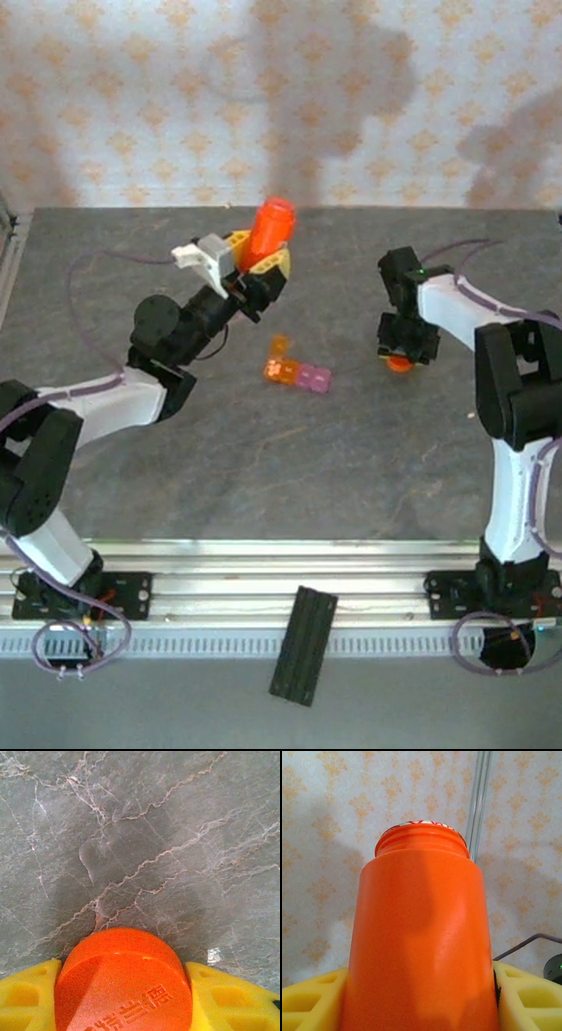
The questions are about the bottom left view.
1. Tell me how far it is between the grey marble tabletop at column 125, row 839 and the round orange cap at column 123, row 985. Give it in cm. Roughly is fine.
It comes to 5 cm.
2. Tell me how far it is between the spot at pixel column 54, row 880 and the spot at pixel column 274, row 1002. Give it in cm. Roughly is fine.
It comes to 8 cm.
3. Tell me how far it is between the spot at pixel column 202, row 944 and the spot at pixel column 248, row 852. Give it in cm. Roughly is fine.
It comes to 4 cm.
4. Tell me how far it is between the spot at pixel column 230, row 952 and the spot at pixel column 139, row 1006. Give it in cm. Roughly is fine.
It comes to 4 cm.
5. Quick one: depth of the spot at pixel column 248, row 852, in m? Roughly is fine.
The camera is 0.09 m from the spot at pixel column 248, row 852.
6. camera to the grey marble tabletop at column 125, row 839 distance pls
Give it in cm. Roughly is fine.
8 cm, roughly.
